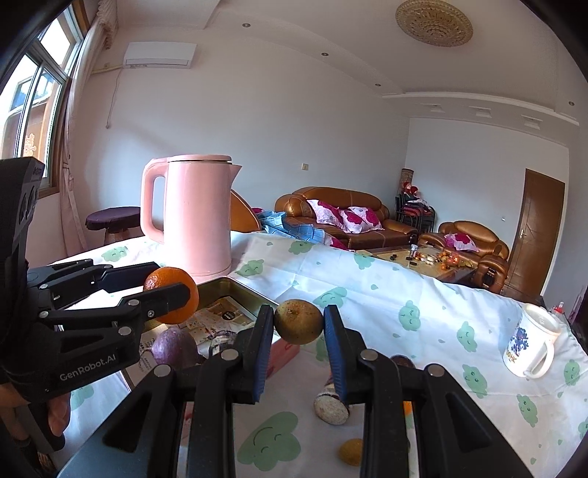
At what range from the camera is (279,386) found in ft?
0.675

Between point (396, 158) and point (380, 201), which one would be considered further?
point (396, 158)

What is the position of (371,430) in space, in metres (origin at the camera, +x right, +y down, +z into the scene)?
(0.020, 0.048, 0.045)

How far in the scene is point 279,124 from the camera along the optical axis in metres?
2.512

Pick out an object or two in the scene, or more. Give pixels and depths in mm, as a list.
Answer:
- round brownish-green fruit [298,326]: 110 mm

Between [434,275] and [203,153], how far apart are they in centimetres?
251.2

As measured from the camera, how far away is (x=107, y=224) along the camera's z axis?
1335 millimetres

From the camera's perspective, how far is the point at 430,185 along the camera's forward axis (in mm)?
3710

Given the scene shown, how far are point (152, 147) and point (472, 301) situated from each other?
2.649 m

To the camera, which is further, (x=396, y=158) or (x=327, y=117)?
(x=396, y=158)

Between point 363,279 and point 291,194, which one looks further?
point 291,194

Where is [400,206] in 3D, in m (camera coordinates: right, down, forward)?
(1.950, -0.893, 3.887)

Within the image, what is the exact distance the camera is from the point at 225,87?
1.978 metres

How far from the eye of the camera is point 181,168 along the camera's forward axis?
1.070ft

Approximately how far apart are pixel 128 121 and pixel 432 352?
109.16 inches

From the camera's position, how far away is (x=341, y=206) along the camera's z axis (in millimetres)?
3028

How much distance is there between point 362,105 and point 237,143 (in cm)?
227.4

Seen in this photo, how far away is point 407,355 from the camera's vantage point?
0.862ft
